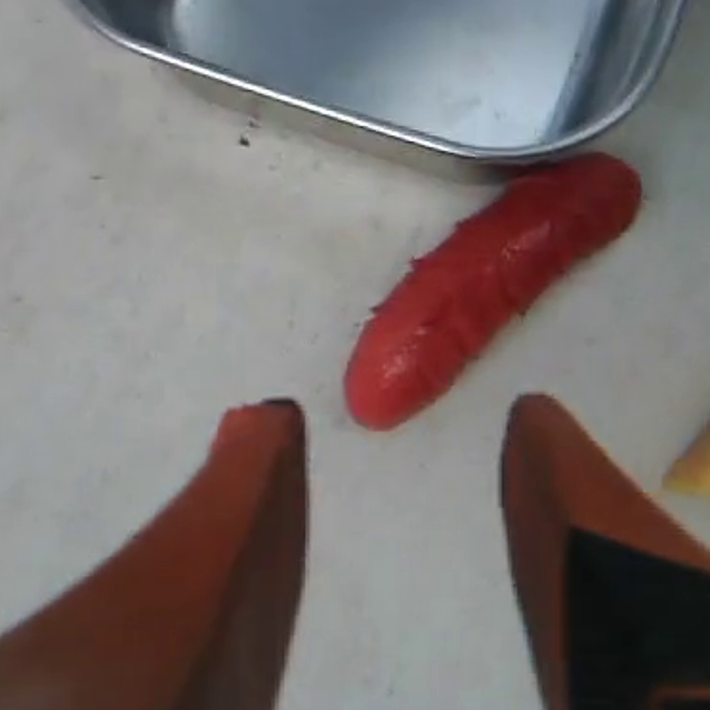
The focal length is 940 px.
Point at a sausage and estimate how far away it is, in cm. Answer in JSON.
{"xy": [565, 210], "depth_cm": 23.5}
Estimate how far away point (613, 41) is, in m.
0.263
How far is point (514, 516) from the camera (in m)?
0.112
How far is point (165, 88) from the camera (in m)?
0.267
